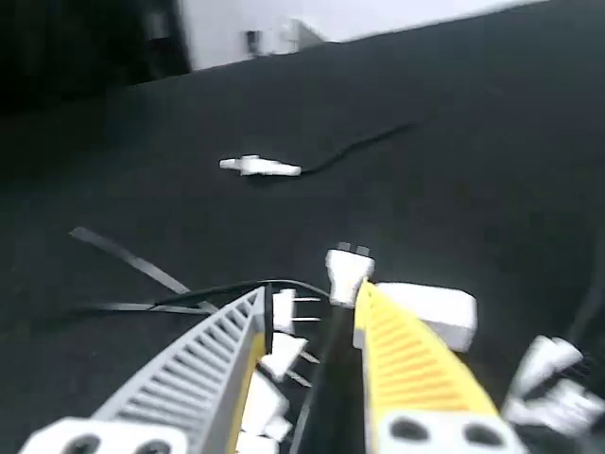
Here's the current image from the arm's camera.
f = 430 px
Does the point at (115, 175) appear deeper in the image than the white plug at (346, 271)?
Yes
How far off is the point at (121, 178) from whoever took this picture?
33.4 centimeters
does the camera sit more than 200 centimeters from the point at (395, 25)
No
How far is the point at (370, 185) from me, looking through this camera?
33.2 centimeters
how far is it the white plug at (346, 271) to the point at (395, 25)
82.2 centimeters
